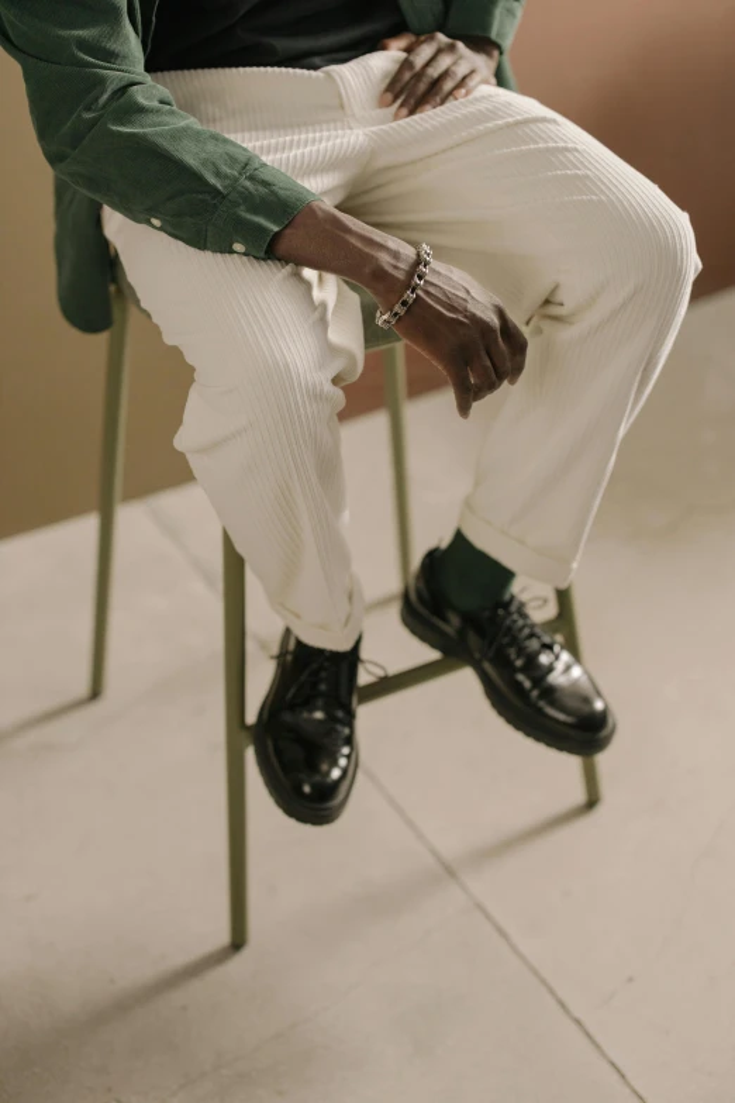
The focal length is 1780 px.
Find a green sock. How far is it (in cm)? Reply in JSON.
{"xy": [470, 576], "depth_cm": 215.7}
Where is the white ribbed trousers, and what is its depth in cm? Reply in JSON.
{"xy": [314, 347], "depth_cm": 188.6}
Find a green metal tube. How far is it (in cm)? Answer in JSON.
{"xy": [110, 478], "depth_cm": 244.5}
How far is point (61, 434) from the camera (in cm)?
290.0
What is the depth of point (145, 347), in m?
2.879
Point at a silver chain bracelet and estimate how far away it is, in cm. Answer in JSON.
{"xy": [410, 292], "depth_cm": 187.8}
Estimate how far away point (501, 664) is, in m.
2.152
